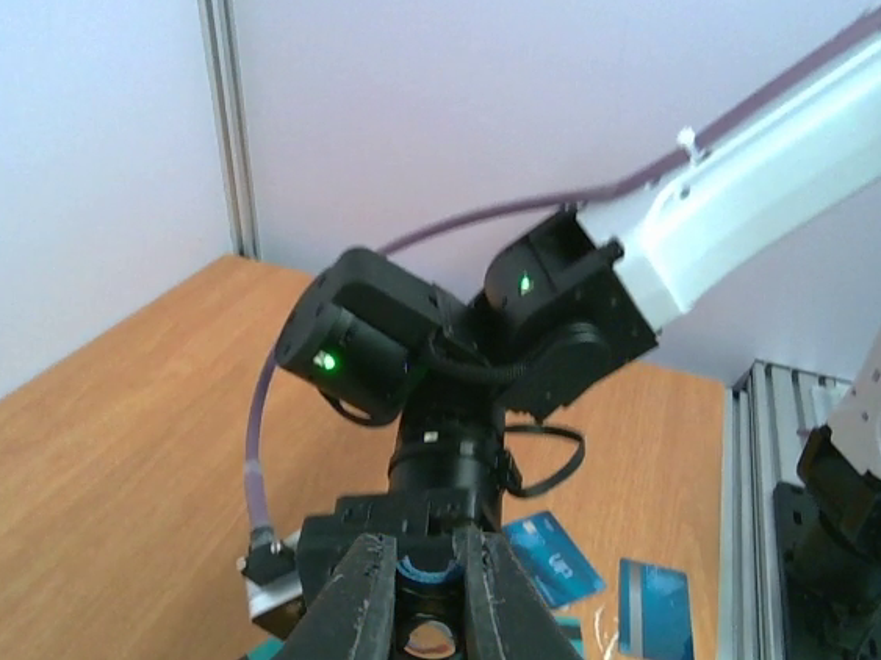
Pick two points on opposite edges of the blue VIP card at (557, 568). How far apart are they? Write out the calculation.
True size: about 7.9 cm
Opposite edges: (524, 520), (579, 598)
Apparent size = sqrt((579 - 524)^2 + (598 - 520)^2) = 95 px
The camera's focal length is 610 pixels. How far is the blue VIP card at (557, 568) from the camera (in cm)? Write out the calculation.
Depth = focal length * true size / apparent size = 610 * 7.9 / 95 = 50.7 cm
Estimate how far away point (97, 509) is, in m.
0.52
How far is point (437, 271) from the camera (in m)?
0.84
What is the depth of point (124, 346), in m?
0.72
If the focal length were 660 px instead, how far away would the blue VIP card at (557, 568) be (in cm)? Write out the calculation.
Depth = focal length * true size / apparent size = 660 * 7.9 / 95 = 54.9 cm
